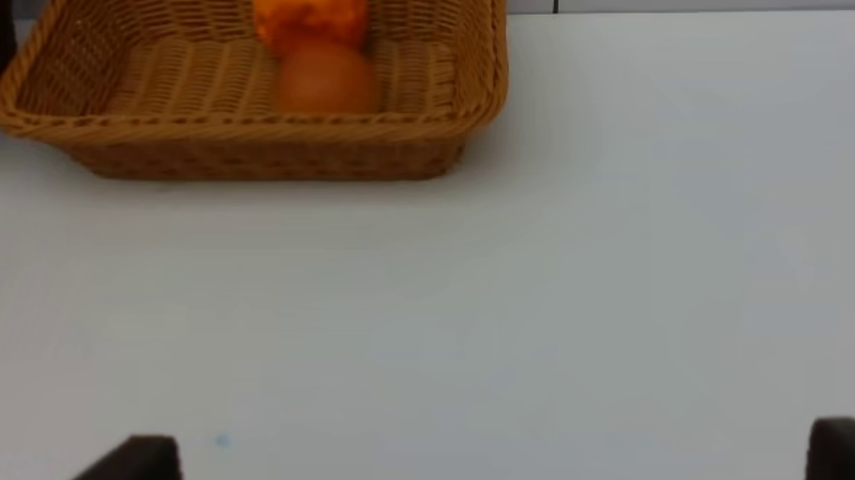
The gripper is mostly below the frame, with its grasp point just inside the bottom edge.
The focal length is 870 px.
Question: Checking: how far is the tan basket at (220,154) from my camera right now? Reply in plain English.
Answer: Its depth is about 0.519 metres.

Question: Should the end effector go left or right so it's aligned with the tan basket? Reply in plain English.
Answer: I'd say left.

